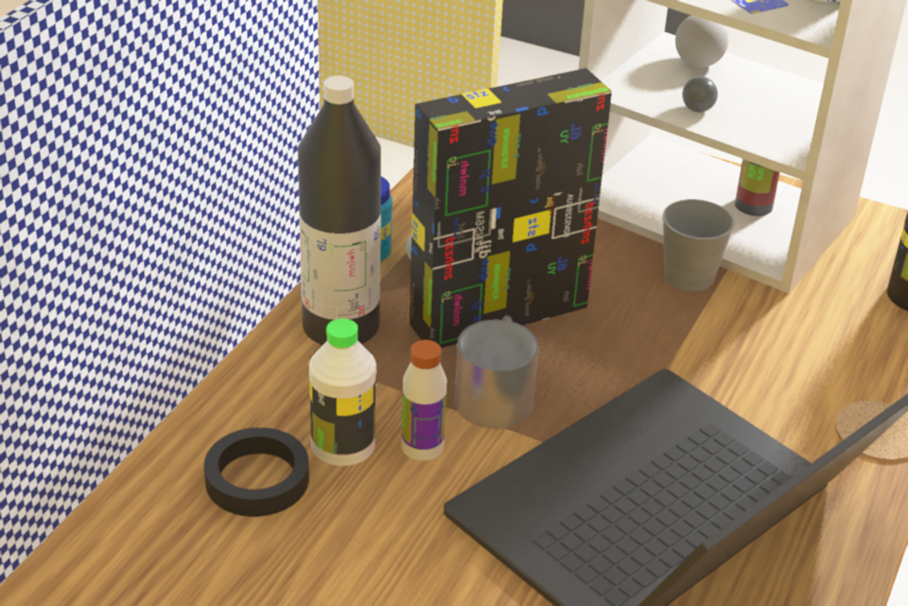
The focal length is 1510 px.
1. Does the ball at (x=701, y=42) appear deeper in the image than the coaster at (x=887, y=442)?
Yes.
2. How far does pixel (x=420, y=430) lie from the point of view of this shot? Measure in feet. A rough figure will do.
5 ft or so.
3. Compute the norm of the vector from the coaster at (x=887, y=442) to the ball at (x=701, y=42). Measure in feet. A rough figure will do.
Best guess: 2 ft.
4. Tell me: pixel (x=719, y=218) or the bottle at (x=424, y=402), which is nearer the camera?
The bottle at (x=424, y=402), by the look of it.
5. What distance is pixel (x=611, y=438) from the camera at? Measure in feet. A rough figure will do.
Roughly 5 ft.
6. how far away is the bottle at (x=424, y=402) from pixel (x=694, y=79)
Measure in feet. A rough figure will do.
Looks like 2 ft.
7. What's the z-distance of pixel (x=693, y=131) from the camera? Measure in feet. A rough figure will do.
Looks like 6 ft.
